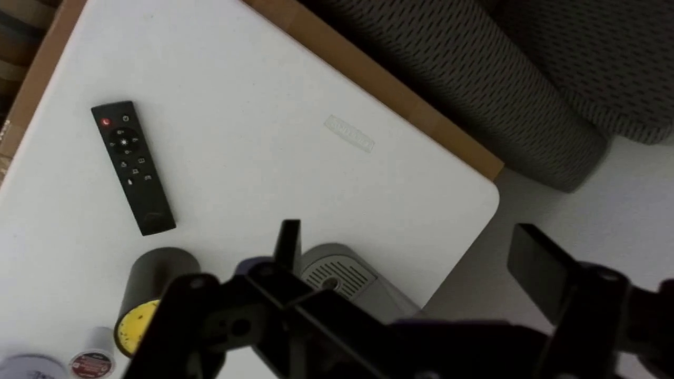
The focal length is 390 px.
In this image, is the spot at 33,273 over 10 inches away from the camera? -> yes
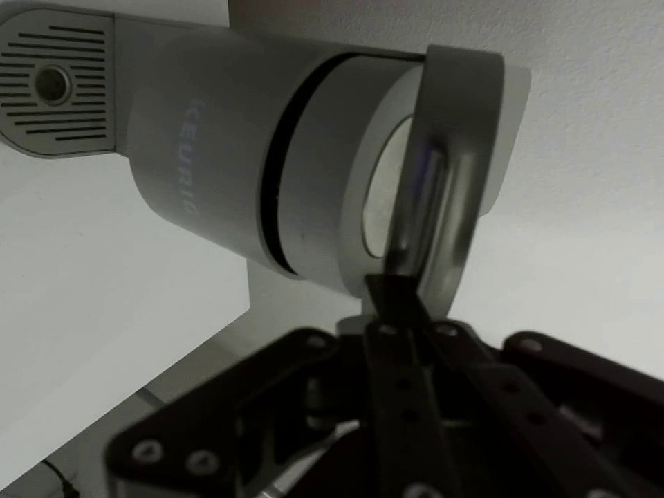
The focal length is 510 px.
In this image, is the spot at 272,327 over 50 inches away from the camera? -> no
